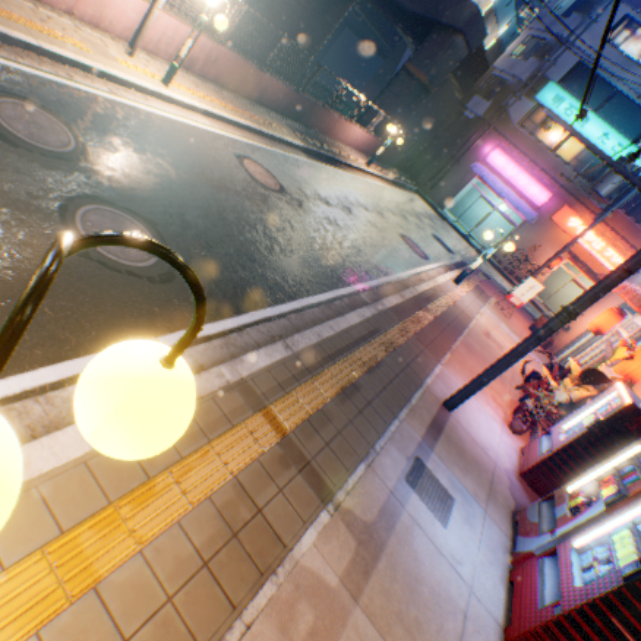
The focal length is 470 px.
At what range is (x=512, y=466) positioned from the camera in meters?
8.31

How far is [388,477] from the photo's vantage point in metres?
5.49

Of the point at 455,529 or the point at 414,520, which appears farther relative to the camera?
the point at 455,529

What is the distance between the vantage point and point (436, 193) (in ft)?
104

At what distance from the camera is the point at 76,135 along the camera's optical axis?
625 cm

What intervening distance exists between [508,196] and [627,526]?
90.6 feet

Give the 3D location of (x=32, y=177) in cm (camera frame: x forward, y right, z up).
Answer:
(497, -327, 162)

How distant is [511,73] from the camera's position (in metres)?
29.4

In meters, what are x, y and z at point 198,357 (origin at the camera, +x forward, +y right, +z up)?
(4.89, -1.30, -0.38)

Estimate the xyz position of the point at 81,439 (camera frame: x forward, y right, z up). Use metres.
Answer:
(3.18, -1.65, -0.81)

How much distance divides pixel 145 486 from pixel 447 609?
3137 millimetres

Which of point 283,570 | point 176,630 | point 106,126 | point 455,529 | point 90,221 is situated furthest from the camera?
point 106,126

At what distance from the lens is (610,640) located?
14.7 feet

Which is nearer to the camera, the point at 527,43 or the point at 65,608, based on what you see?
the point at 65,608

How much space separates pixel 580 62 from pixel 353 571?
107ft

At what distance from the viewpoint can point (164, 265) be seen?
5.61 m

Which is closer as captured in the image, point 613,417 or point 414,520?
point 414,520

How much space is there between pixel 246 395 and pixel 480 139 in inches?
1196

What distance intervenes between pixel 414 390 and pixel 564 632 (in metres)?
3.55

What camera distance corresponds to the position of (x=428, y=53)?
26192 millimetres

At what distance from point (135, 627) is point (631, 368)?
9419mm

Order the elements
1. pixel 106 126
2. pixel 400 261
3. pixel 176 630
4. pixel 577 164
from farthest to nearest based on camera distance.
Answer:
pixel 577 164, pixel 400 261, pixel 106 126, pixel 176 630

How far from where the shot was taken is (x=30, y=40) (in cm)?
679
